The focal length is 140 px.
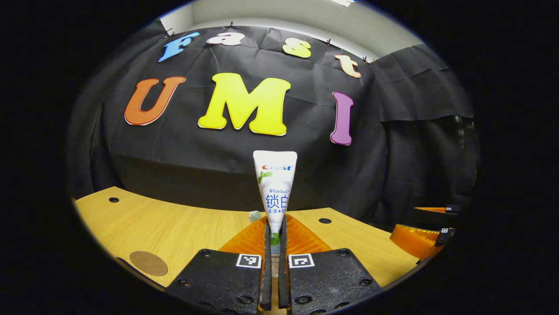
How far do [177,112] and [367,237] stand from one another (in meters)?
0.859

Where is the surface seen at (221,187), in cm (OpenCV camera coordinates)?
(-20.6, 10.8, 47.0)

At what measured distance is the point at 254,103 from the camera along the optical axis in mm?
494

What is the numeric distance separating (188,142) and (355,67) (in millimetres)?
1096

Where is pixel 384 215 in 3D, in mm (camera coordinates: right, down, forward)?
(658, 384, 613)

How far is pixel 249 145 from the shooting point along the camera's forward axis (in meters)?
0.495

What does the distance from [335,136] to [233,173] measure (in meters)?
0.454

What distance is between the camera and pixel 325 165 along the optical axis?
592mm

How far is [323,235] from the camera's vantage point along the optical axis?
37.2cm

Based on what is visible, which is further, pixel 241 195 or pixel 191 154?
pixel 241 195

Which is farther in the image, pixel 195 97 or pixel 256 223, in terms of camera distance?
pixel 195 97

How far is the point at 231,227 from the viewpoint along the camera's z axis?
369 millimetres

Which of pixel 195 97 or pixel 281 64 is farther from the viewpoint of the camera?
pixel 281 64

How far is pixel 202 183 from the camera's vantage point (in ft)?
1.463

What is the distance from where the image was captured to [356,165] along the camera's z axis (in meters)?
0.645

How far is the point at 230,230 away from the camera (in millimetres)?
344

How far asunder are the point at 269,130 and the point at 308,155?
0.196 metres

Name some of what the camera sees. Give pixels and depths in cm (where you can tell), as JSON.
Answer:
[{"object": "toothpaste tube", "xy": [275, 188], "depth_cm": 12.9}, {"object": "wooden desktop", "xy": [175, 227], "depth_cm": 26.9}, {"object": "round brown coaster", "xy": [148, 263]}]
